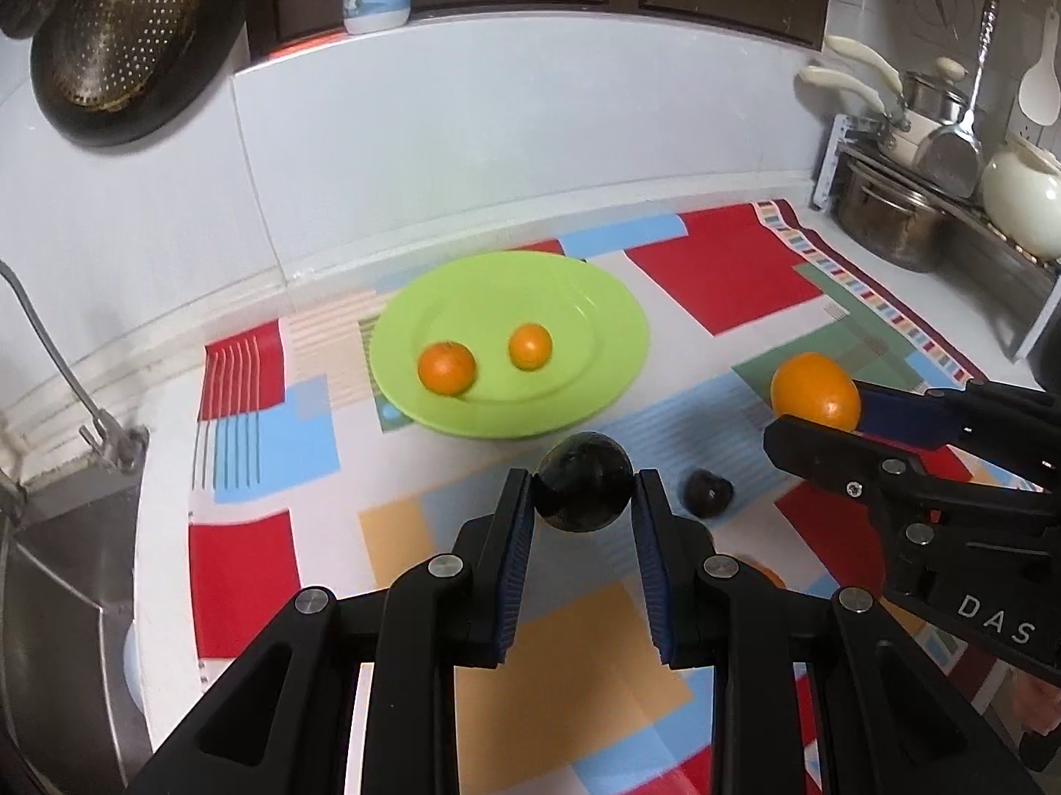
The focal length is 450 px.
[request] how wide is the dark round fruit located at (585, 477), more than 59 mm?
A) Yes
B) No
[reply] B) No
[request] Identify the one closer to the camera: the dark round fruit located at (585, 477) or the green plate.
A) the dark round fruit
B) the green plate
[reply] A) the dark round fruit
